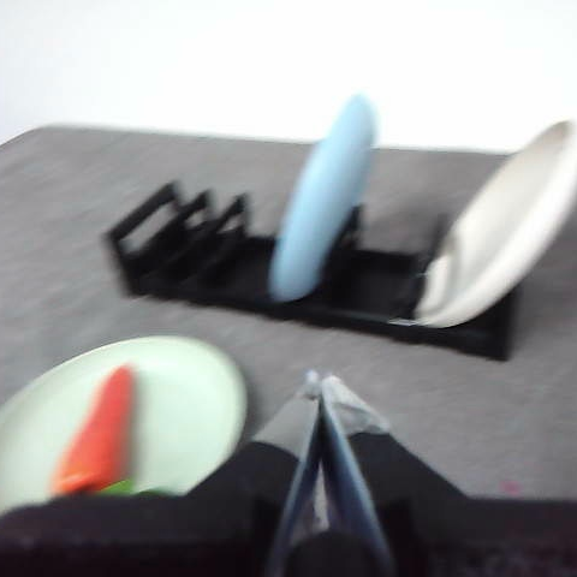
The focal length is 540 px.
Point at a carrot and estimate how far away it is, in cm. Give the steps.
Location: (94, 462)
Edges: (83, 424), (127, 449)
Size in pixels = sqrt((127 - 83)^2 + (449 - 424)^2) = 51 px
Actual size ≈ 3.7 cm
Distance from the camera = focal length * actual size / size in pixels = 540 * 3.7 / 51 = 39.2 cm
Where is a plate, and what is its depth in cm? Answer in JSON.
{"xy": [188, 385], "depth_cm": 46.8}
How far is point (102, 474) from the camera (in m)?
0.373
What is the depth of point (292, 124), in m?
0.853
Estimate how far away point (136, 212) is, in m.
0.572
